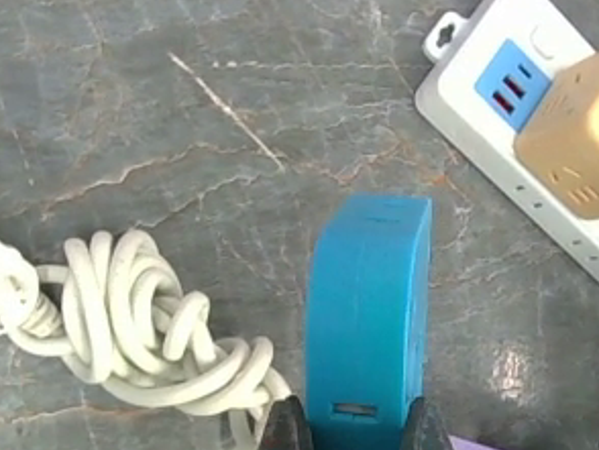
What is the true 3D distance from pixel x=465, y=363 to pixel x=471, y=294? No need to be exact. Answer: 3 centimeters.
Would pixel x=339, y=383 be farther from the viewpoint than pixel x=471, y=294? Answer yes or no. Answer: No.
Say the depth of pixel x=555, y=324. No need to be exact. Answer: 40 centimeters.
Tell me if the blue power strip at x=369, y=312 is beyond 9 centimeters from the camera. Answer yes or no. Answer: Yes.
